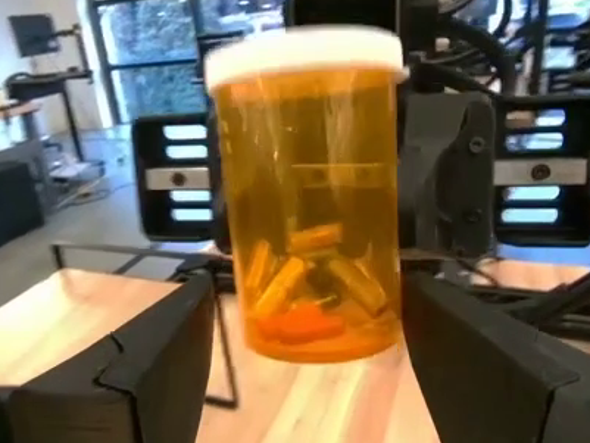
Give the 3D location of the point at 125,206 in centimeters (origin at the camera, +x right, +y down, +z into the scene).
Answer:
(-132.3, -11.5, 362.9)

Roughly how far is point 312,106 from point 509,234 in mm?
135

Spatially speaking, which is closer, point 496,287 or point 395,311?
point 395,311

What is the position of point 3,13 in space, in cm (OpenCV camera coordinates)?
(-259.5, -184.8, 399.8)

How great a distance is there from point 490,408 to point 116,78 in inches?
220.08

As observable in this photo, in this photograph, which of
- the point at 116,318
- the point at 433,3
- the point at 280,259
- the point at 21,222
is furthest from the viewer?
the point at 21,222

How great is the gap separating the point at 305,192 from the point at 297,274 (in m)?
0.017

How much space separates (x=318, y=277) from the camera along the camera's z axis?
9.7cm

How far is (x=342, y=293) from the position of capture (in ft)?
0.322

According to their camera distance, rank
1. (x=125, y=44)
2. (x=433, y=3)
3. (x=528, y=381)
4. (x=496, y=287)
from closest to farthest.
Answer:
(x=528, y=381) → (x=433, y=3) → (x=496, y=287) → (x=125, y=44)

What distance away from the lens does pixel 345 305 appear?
9.9cm

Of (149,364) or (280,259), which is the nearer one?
(149,364)

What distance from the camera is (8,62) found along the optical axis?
3.966 metres

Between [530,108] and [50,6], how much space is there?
5321 millimetres

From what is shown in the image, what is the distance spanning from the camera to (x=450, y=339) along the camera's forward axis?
0.083 meters

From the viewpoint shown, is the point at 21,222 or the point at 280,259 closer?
the point at 280,259

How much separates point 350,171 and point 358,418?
448mm

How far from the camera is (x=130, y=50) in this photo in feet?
16.160

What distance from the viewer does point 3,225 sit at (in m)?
3.084

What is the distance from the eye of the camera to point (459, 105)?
6.53 inches

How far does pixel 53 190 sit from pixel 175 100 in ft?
5.962

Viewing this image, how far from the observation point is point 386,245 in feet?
0.334

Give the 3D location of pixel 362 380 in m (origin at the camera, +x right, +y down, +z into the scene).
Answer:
(0.074, 0.177, 0.540)
